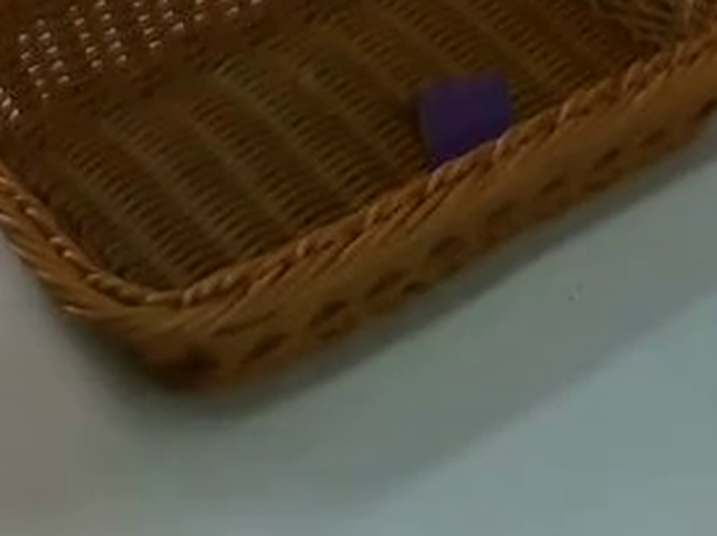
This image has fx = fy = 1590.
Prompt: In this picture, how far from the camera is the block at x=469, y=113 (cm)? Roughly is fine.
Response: Estimated at 56 cm.

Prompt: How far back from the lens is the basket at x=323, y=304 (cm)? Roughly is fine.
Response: The camera is 50 cm from the basket at x=323, y=304.

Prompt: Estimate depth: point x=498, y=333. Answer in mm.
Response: 531 mm from the camera.

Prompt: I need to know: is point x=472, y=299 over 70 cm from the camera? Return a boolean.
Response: false

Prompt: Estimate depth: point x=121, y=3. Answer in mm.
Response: Somewhere near 602 mm.

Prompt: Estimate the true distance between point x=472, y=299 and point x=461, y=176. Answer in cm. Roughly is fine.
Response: 6 cm or so.

